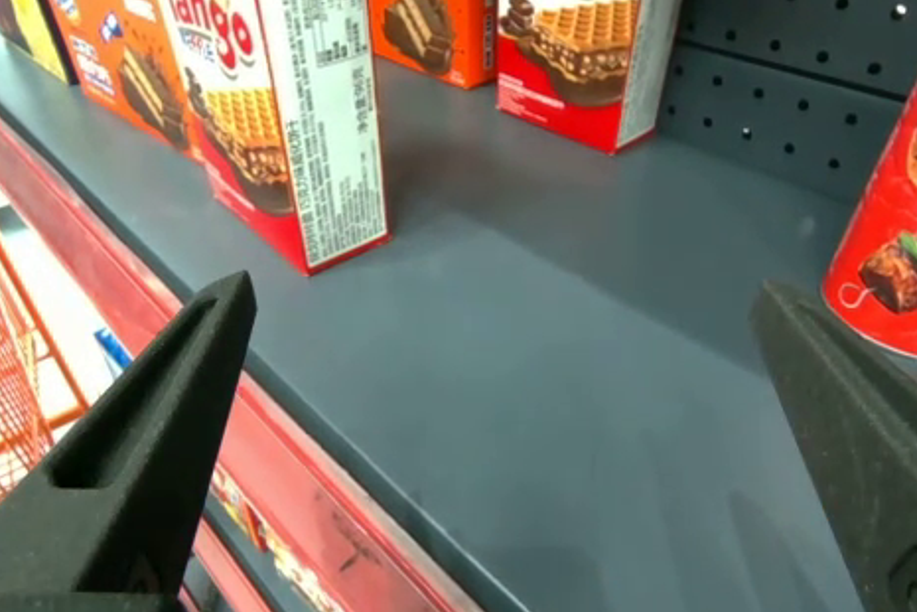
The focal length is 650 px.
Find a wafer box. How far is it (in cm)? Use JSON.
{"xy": [588, 10], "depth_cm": 36.7}
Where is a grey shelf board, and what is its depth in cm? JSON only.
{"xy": [513, 364], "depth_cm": 27.0}
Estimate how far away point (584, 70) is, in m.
0.389
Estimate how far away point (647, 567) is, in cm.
20.3
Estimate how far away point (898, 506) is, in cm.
8.3
